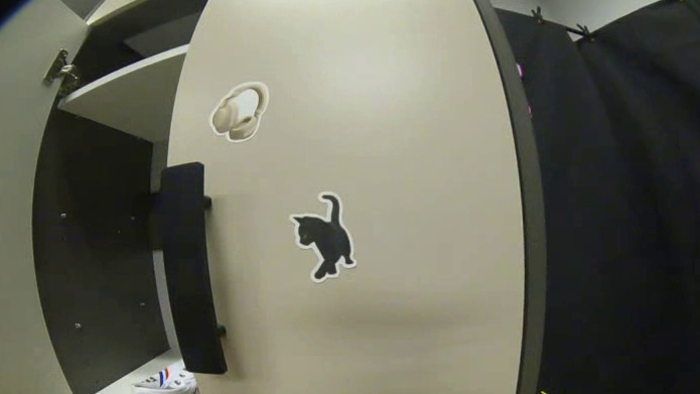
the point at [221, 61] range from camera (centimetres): 22.4
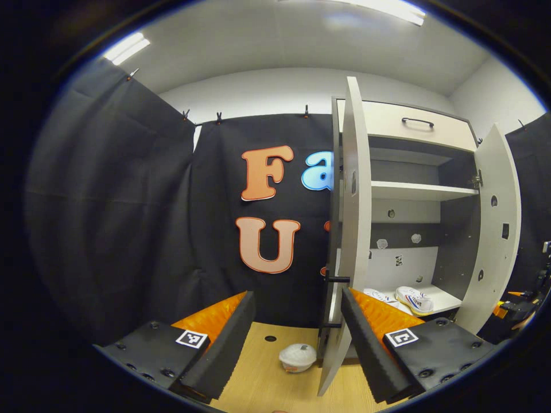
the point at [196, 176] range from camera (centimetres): 94.0
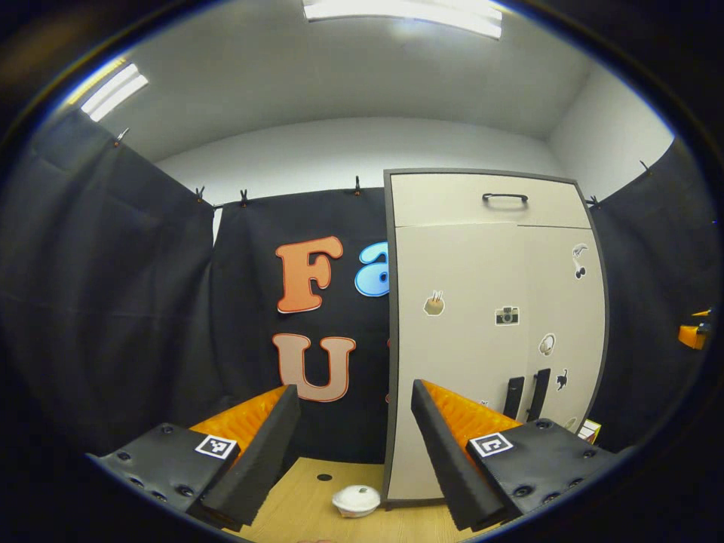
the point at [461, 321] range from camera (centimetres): 40.9
